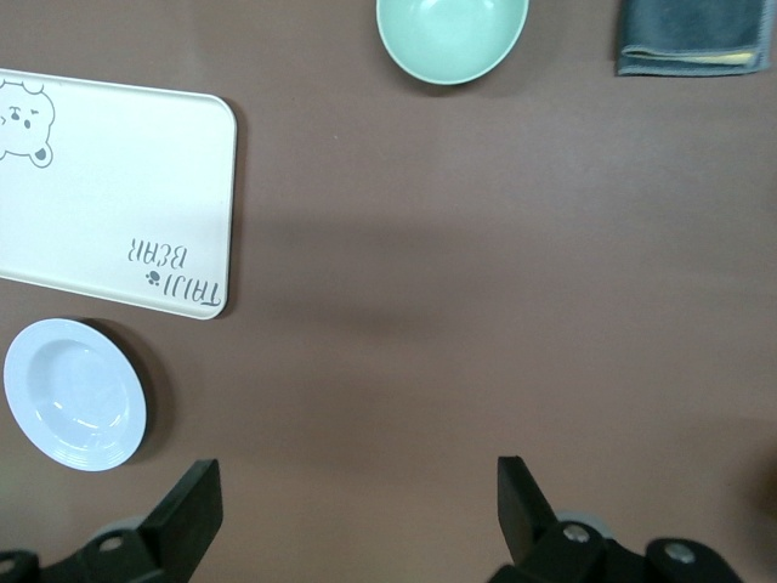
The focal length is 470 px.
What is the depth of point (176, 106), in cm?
53.9
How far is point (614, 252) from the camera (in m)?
0.479
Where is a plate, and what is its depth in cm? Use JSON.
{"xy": [74, 394], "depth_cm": 65.4}
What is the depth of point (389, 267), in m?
0.531
